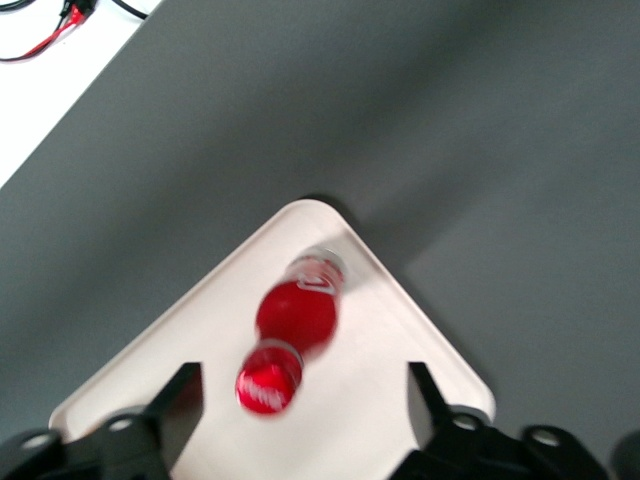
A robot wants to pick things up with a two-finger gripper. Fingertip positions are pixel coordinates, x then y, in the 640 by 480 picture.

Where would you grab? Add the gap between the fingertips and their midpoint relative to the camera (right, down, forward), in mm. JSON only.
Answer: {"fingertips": [[232, 338], [324, 380]], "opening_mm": 50, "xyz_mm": [-23, 59, 192]}

